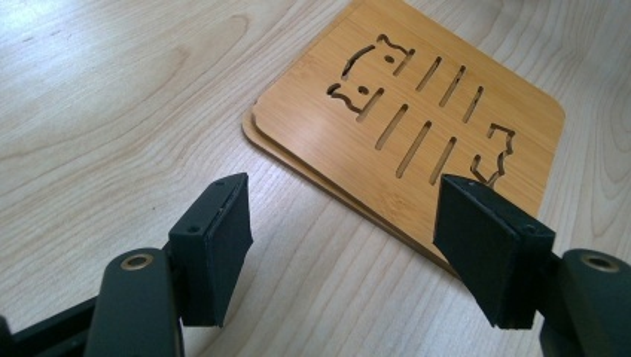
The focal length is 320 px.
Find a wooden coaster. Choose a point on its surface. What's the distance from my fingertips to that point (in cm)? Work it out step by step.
Where the fingertips would meet: at (343, 200), depth ≈ 11.4 cm
Wooden coaster: at (393, 109), depth ≈ 16.5 cm
Forward = object depth - fingertip depth = 16.5 - 11.4 = 5.1 cm
Right of the fingertips ≈ 3.0 cm
Down from the fingertips ≈ -4.3 cm
Straight-line distance = √(forward² + right² + down²) = √(5.1² + 3.0² + (-4.3)²) = 7.3 cm
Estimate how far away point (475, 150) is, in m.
0.165
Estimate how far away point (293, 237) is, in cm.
13.4
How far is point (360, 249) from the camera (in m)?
0.137
